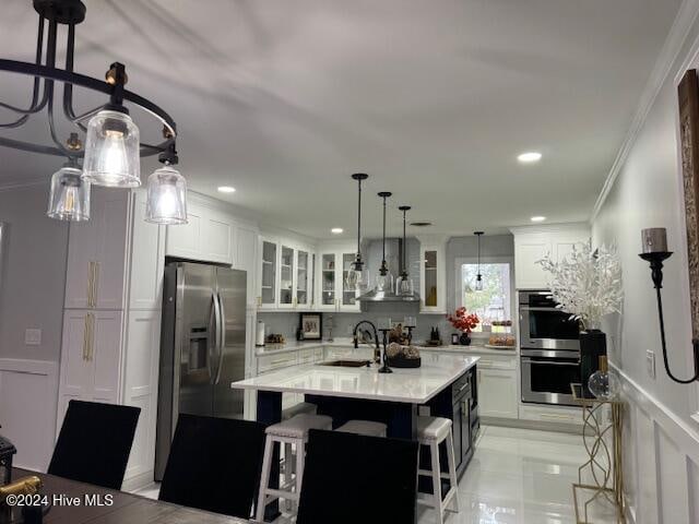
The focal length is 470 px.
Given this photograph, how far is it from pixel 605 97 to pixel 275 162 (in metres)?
2.04

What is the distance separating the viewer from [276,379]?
3.24 metres

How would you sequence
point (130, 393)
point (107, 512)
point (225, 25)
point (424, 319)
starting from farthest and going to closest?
point (424, 319), point (130, 393), point (225, 25), point (107, 512)

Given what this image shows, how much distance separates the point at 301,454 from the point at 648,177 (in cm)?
239

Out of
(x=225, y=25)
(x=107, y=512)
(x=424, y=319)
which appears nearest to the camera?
(x=107, y=512)

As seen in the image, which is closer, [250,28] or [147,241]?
[250,28]

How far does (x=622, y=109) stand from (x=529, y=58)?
0.82 meters

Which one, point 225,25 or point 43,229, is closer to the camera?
point 225,25

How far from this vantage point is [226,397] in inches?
166

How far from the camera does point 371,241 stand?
7.10 metres

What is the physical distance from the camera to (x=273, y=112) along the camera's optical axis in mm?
2480

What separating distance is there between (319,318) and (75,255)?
12.9ft

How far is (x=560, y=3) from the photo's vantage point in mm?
1600

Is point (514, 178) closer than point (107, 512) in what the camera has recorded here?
No

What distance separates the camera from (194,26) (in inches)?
68.1

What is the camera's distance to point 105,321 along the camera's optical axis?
363cm

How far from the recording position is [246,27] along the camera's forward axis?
1.73m

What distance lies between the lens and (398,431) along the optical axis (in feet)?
9.25

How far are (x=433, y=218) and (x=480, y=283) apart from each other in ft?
5.51

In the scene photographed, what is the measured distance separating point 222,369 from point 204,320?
0.48m

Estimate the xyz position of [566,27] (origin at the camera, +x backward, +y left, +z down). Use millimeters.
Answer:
(-1737, -801, -866)

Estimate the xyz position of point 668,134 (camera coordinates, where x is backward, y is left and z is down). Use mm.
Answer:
(-1941, -1320, -526)

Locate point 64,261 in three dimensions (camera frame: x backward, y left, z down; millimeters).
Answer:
(-3902, 2362, -5)
